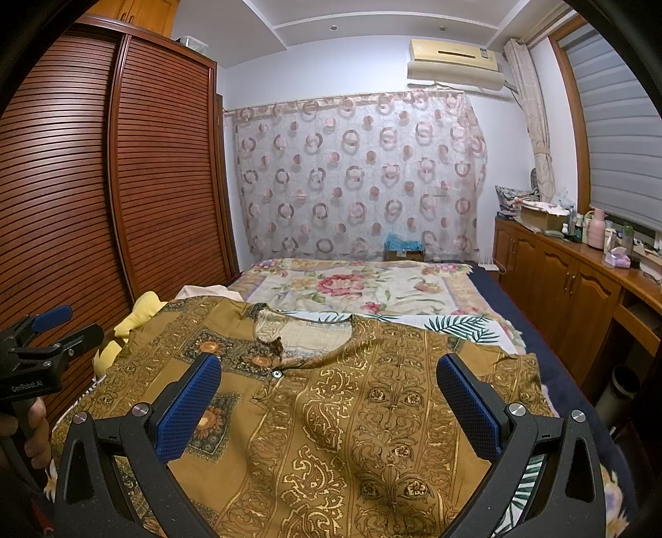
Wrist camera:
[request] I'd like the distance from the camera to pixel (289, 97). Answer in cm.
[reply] approx. 181 cm
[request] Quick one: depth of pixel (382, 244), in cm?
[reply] approx. 213 cm
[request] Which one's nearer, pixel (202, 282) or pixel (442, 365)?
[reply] pixel (442, 365)
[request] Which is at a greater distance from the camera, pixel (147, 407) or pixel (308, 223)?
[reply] pixel (308, 223)
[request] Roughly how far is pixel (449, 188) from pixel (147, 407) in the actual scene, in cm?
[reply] approx. 222 cm
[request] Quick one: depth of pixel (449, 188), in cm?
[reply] approx. 185 cm
